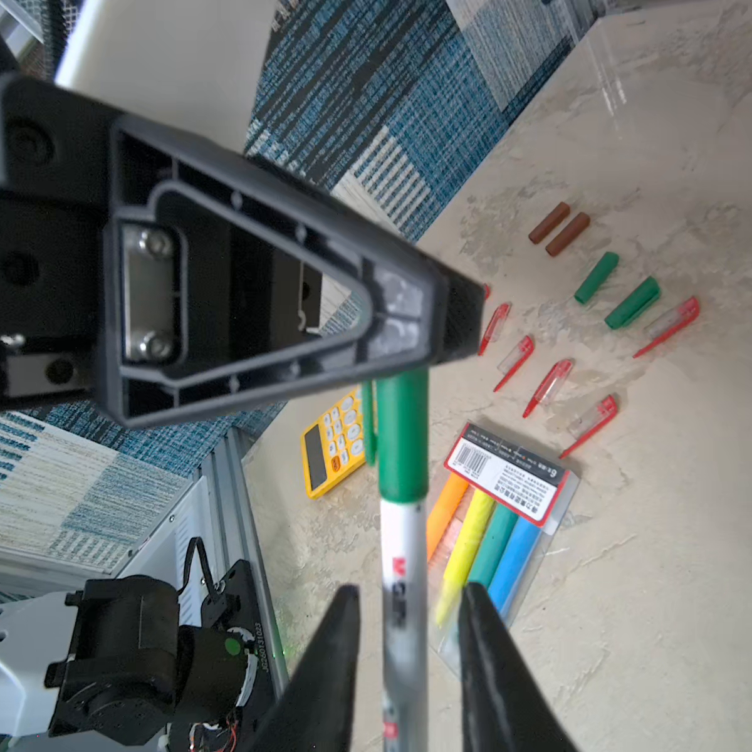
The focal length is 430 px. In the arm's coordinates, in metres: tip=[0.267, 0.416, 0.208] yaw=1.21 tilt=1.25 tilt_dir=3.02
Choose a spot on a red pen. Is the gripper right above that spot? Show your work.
Red pen: at (561, 369)
Where the gripper would land: (635, 689)
Error right in the image ≈ 0.012 m, after correcting for the viewing angle (in raw pixels, the point is left of the landing spot)
Error up in the image ≈ 0.185 m
Image right, in the arm's axes = (cos(yaw), sin(yaw)) = (cos(1.21), sin(1.21)) = (0.353, 0.936)
Image up, in the arm's axes = (-sin(yaw), cos(yaw)) = (-0.936, 0.353)
Move = error right × image right + error up × image up = 0.012 × (0.353, 0.936) + 0.185 × (-0.936, 0.353) = (-0.169, 0.077) m
New position = tip + move = (0.267, 0.416) + (-0.169, 0.077) = (0.098, 0.493) m
Length of the move = √((-0.169)² + 0.077²) = 0.186 m
Lined up (within 0.02 m)? 0.186 ≥ 0.02, so no
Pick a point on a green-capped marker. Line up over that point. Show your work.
Green-capped marker: at (644, 296)
Where the gripper would land: (635, 689)
Error right in the image ≈ 0.083 m
Error up in the image ≈ 0.209 m
Image right, in the arm's axes = (cos(yaw), sin(yaw)) = (cos(1.21), sin(1.21)) = (0.353, 0.936)
Image up, in the arm's axes = (-sin(yaw), cos(yaw)) = (-0.936, 0.353)
Move = error right × image right + error up × image up = 0.083 × (0.353, 0.936) + 0.209 × (-0.936, 0.353) = (-0.166, 0.151) m
New position = tip + move = (0.267, 0.416) + (-0.166, 0.151) = (0.101, 0.567) m
Length of the move = √((-0.166)² + 0.151²) = 0.224 m
Lined up before the move (within 0.02 m)? 0.224 ≥ 0.02, so no
